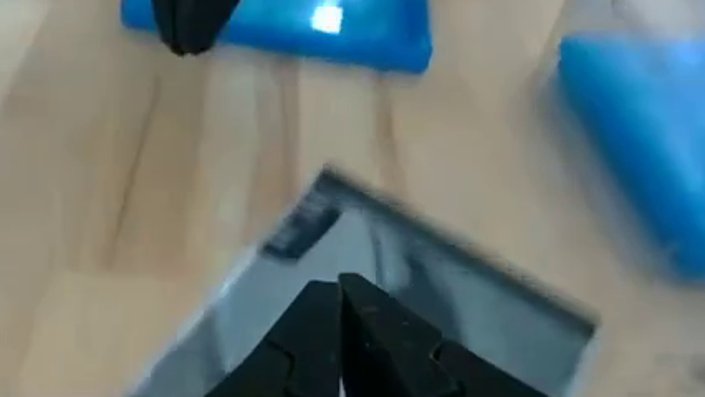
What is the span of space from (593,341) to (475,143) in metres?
0.105

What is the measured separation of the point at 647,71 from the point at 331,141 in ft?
0.540

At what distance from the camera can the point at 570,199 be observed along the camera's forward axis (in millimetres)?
263

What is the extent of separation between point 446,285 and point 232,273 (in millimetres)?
83

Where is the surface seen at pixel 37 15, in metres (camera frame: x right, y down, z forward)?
(-0.169, -0.098, 0.271)

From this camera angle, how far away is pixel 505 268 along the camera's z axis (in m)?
0.230

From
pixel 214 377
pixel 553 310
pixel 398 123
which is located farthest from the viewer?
pixel 398 123

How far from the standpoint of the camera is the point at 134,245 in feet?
0.655

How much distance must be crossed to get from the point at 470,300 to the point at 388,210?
0.050 meters

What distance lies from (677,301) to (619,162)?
2.70 inches

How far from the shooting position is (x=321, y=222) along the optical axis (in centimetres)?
22.3

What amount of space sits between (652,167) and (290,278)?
169 millimetres

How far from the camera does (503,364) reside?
7.95 inches

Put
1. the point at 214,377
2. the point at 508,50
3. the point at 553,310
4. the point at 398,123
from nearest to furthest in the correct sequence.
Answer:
the point at 214,377, the point at 553,310, the point at 398,123, the point at 508,50

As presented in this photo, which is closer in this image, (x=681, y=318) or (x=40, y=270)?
(x=40, y=270)

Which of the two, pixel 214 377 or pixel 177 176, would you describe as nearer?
pixel 214 377

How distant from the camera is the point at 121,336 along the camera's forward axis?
17.7 cm

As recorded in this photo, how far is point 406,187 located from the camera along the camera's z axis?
247 millimetres

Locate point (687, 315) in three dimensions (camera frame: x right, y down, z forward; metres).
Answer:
(0.135, 0.047, 0.235)

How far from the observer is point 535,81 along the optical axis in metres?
0.315

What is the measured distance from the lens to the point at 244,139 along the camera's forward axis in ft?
0.804

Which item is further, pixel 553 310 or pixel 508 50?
pixel 508 50

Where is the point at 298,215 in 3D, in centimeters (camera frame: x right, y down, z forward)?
(-2.3, 0.7, 22.3)
